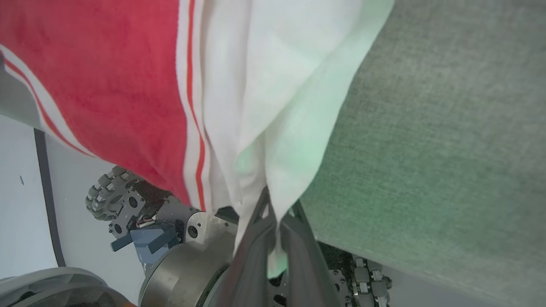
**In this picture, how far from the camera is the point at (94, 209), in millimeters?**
approximately 394 millimeters

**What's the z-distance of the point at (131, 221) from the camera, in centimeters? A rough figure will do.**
approximately 40 centimeters

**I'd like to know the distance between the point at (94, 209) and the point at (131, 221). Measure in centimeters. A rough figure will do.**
approximately 7 centimeters

